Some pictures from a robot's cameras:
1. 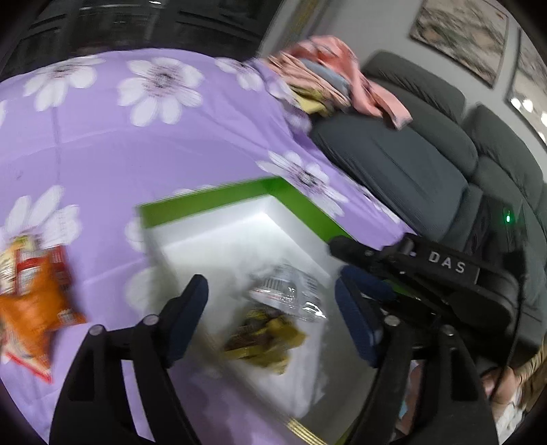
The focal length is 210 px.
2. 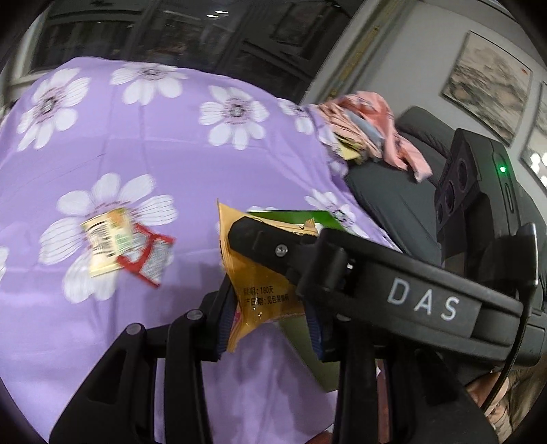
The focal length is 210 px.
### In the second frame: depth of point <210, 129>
54.6 cm.

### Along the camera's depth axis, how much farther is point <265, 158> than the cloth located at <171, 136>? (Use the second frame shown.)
17.0 cm.

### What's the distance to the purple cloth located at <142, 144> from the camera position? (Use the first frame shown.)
34.9 cm.

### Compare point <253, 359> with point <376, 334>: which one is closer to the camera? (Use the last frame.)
Point <376, 334>.

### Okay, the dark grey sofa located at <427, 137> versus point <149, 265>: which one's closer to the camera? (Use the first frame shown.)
Point <149, 265>.

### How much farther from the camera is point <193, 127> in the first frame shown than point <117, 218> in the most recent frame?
22.7 cm.

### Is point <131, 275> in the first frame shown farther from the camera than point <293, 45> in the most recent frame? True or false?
False.

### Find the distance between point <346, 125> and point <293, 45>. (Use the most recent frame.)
84.3 cm.

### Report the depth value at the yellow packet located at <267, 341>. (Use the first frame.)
14.5 cm.

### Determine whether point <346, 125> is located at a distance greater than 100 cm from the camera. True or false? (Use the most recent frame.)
False.

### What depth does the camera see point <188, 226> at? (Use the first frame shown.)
23.2 cm.

